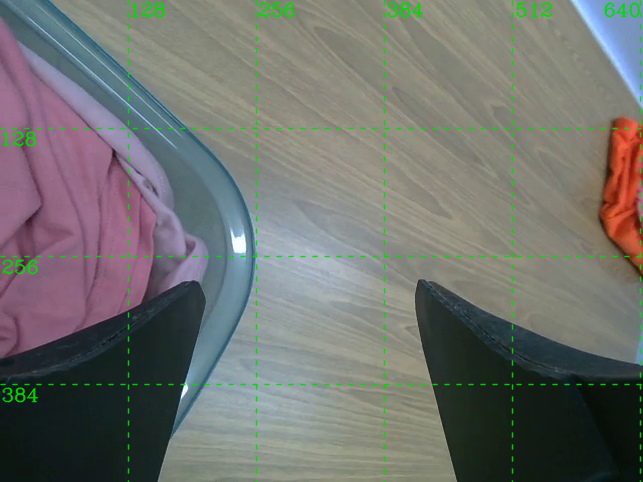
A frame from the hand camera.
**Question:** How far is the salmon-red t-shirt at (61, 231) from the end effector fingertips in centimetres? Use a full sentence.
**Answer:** Measured from the fingertips, the salmon-red t-shirt at (61, 231) is 13 cm away.

